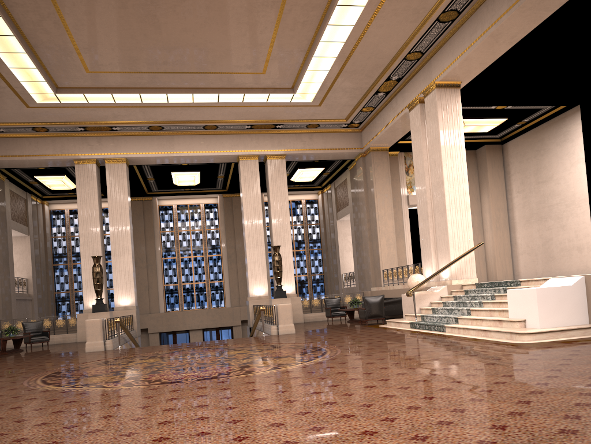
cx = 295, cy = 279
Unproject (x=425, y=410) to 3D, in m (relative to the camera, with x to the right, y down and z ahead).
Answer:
(1.03, 1.03, 4.04)

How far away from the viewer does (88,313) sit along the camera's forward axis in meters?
16.2

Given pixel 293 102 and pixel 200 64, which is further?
pixel 293 102

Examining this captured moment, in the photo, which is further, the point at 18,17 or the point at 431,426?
the point at 18,17

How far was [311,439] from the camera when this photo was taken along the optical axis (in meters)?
3.48

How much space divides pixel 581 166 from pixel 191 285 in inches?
692

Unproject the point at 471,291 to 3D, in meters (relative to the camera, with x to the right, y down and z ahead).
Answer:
(4.25, 0.27, 12.31)

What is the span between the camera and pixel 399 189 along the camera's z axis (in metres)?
20.0

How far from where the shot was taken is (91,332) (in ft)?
41.6

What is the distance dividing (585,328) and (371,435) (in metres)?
6.24

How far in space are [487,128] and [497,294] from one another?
9332 millimetres

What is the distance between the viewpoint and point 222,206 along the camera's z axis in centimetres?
2549

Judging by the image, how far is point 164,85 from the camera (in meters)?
14.9

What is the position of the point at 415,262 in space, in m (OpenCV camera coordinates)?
(6.61, -1.00, 27.93)

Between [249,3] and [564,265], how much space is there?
13135mm

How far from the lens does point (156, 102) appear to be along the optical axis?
15.8m

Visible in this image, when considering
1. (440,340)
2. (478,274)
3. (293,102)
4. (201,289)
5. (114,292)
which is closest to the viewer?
(440,340)

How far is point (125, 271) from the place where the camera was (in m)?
18.0

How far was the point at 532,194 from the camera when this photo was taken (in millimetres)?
18677

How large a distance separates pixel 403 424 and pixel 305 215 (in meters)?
23.6

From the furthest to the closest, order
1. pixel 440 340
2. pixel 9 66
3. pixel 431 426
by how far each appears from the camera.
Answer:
1. pixel 9 66
2. pixel 440 340
3. pixel 431 426

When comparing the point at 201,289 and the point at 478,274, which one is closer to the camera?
the point at 478,274

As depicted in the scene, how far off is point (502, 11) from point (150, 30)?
783 centimetres
